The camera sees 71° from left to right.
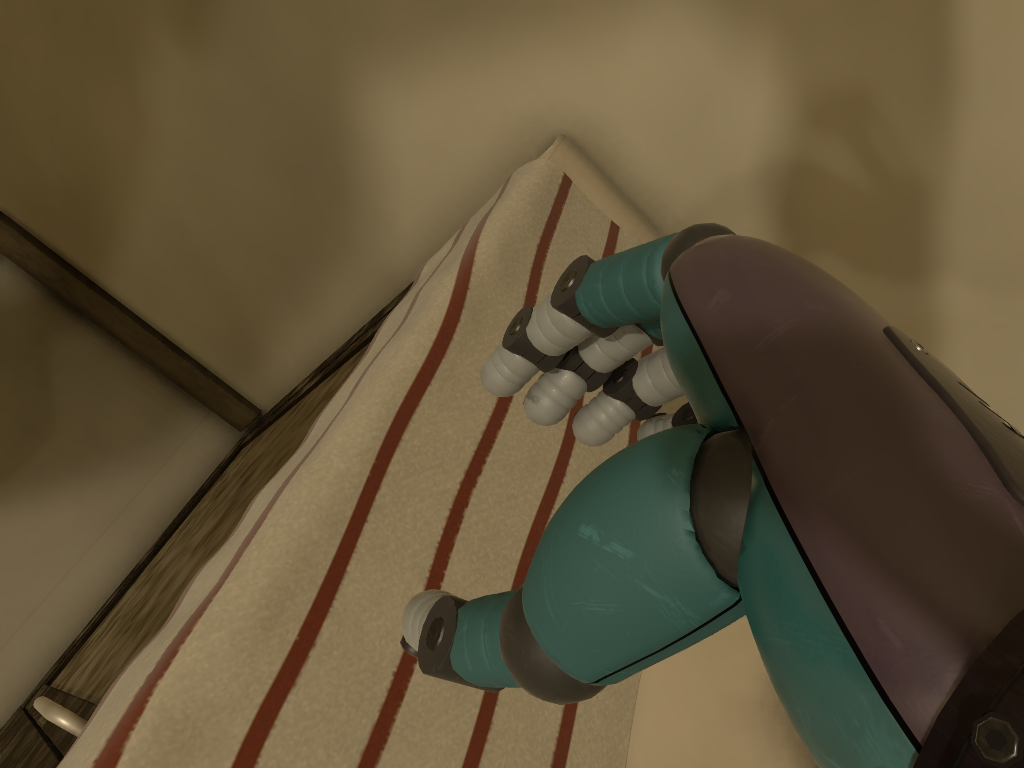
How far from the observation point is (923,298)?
501 mm

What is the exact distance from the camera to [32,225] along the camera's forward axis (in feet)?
3.20

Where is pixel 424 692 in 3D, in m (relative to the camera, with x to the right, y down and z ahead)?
(-0.041, 0.146, 0.338)

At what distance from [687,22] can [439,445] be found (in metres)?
0.29

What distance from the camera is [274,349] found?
94.5 cm

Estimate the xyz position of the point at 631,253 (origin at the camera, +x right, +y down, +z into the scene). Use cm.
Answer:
(2.6, -2.9, 15.7)

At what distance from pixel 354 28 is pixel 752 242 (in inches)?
19.65

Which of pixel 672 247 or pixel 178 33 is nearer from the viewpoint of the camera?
pixel 672 247

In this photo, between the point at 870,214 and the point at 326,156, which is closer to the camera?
the point at 870,214

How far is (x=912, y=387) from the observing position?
0.300ft

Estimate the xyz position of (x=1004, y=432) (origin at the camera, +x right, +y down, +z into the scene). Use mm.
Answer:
(61, 6, 89)

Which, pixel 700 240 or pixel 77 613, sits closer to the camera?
pixel 700 240

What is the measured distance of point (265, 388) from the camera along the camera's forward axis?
104.2 centimetres

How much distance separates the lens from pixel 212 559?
0.35 m

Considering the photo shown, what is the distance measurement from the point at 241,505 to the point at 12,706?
59.0cm

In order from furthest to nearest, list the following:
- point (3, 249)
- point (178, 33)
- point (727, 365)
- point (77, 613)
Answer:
point (3, 249)
point (77, 613)
point (178, 33)
point (727, 365)

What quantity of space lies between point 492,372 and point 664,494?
0.374 feet

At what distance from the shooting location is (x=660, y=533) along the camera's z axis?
9.7 centimetres

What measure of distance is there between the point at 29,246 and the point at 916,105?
3.535 feet

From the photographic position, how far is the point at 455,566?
0.37 m

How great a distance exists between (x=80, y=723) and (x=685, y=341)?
0.41 meters

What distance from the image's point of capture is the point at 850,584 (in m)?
0.07

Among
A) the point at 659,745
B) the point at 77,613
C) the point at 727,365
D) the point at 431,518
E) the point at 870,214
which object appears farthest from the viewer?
the point at 77,613
